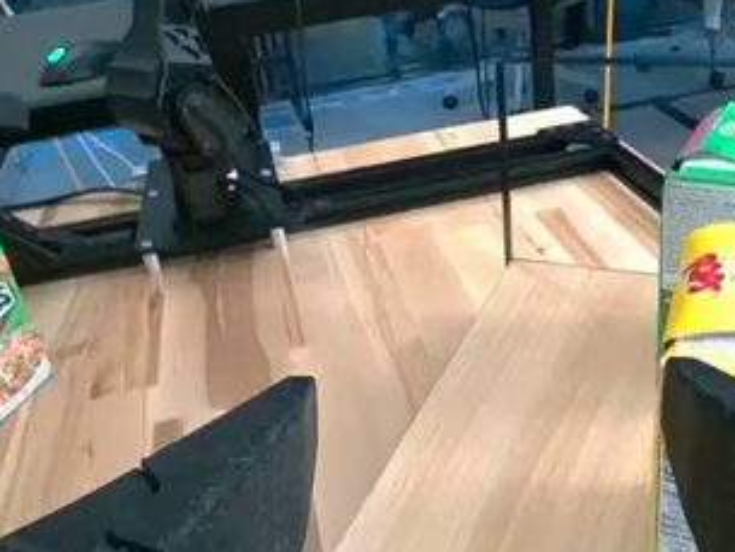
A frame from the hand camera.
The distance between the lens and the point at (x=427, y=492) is 13.8 inches.
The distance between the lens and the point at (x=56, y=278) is 26.7 inches.
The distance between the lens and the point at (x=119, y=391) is 20.9 inches.
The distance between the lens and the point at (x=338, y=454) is 17.6 inches.
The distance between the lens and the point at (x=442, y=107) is 135.3 inches.
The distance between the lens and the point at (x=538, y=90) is 113.0 inches.
